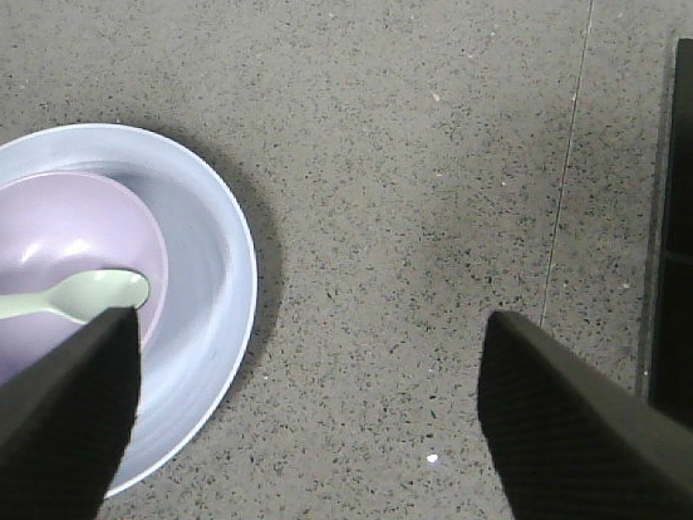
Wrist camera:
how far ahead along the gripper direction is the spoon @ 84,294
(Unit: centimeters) 21.6 cm
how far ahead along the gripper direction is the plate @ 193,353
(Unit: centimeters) 20.3 cm
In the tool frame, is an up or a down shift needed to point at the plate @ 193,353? down
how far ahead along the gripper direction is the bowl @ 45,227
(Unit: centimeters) 24.9 cm
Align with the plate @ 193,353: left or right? left
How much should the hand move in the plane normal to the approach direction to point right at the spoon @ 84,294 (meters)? left 0.131 m, down 0.110 m
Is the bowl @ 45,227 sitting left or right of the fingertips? left
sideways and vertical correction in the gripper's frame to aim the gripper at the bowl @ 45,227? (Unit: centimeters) left 16.3 cm, down 8.2 cm
